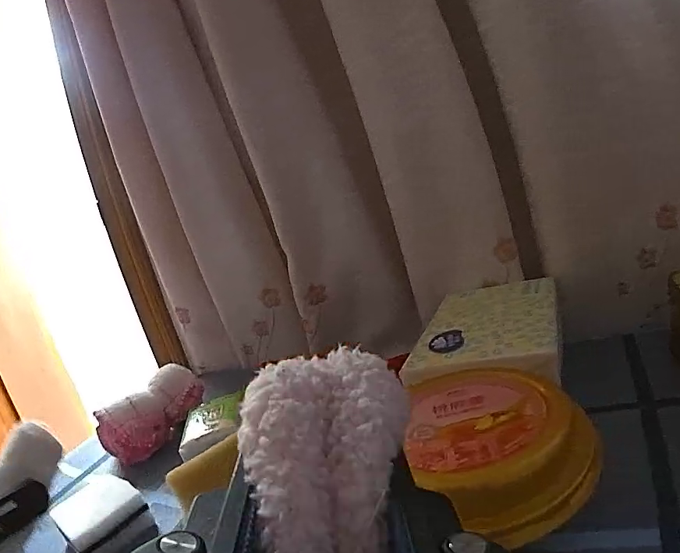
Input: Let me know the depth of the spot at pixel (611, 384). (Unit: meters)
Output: Around 0.277 meters
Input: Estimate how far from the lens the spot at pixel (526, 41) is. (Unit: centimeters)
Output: Around 29.0 centimeters
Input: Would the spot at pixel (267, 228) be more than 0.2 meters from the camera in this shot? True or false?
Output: True
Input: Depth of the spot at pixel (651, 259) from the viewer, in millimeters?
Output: Around 311 millimeters
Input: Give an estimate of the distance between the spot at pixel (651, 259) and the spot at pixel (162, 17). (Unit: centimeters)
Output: Around 46.0 centimeters
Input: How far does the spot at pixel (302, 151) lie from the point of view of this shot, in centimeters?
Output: Around 37.0 centimeters
